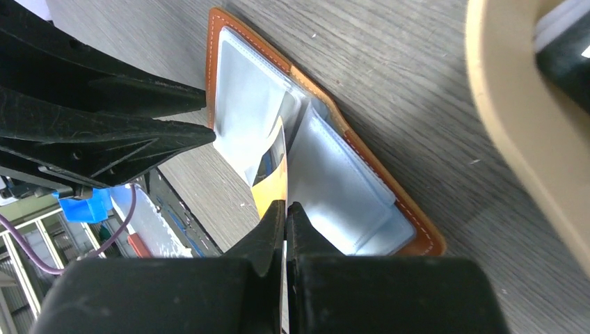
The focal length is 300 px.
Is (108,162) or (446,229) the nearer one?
(446,229)

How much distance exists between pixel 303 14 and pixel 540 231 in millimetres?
118

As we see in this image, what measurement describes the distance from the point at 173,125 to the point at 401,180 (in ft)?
0.44

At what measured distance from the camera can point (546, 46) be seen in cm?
6.4

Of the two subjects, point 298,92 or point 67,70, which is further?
point 67,70

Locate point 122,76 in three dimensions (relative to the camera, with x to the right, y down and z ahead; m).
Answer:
(-0.099, -0.055, 0.176)

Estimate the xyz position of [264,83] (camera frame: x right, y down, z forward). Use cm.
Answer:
(-1.3, -4.4, 15.1)

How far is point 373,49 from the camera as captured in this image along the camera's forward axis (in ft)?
0.36

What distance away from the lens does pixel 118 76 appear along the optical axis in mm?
175

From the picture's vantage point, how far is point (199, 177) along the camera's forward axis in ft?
0.98

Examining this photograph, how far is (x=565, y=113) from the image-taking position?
0.07m

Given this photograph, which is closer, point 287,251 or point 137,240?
point 287,251

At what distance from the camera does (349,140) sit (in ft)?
0.42

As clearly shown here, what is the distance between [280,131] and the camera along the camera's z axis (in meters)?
0.15

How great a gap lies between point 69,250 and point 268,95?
4.58 m

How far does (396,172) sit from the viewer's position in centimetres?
12.6

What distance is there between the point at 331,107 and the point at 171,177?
0.29m

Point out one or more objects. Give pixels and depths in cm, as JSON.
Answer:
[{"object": "tan tray", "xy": [515, 139], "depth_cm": 5.2}]
